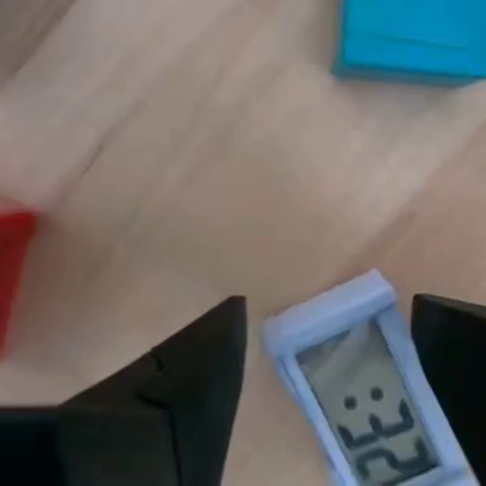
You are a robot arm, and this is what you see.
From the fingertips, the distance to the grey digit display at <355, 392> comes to 22 millimeters.
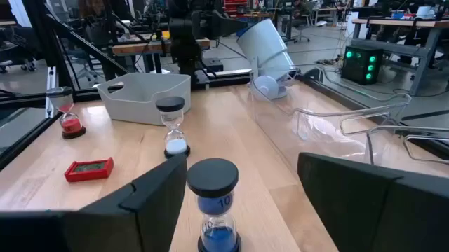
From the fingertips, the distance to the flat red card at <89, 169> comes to 339 millimeters.
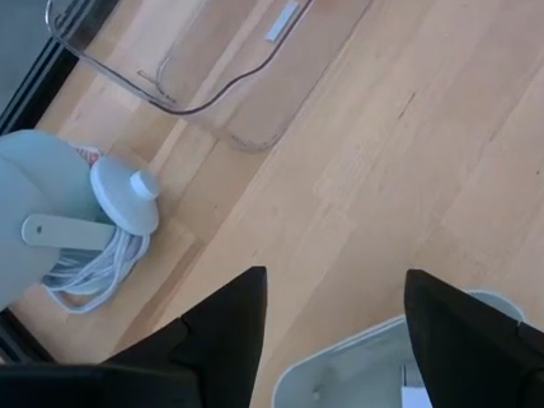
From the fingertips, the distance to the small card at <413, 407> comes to 144 millimeters.
